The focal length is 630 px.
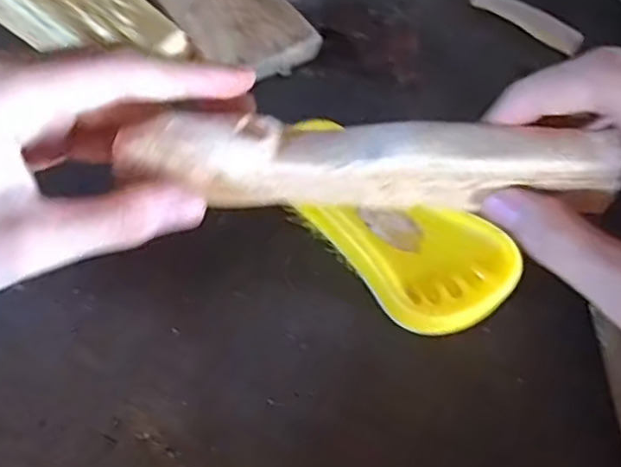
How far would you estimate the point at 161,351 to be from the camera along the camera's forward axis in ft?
0.982

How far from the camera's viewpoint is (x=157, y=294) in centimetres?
31.0

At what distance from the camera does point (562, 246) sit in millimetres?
206

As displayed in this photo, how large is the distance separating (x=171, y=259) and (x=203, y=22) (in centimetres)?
13.3

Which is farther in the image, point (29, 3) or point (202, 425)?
point (29, 3)

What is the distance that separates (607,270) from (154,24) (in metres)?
0.249

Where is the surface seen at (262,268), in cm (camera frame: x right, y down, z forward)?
(-2.4, 1.7, 31.4)

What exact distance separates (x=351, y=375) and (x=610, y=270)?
0.134 m

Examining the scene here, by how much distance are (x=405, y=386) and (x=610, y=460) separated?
97mm

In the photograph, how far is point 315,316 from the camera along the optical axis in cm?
30.6

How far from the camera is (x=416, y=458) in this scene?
0.928 feet

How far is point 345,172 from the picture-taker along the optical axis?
0.741 ft

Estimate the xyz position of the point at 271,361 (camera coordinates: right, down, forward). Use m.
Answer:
(-0.018, 0.061, 0.298)

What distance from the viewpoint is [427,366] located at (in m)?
0.296

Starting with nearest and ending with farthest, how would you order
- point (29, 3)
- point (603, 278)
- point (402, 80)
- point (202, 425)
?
point (603, 278), point (202, 425), point (29, 3), point (402, 80)

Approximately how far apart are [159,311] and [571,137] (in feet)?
0.656

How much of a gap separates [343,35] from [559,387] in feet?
0.744

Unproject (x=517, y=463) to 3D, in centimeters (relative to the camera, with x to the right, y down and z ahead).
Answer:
(9.4, 10.5, 28.6)

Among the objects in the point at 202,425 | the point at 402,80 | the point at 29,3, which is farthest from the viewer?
the point at 402,80

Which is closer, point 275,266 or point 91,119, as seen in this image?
point 91,119

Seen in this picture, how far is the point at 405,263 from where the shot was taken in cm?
28.2

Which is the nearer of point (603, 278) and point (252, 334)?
point (603, 278)

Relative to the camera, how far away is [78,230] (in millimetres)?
216
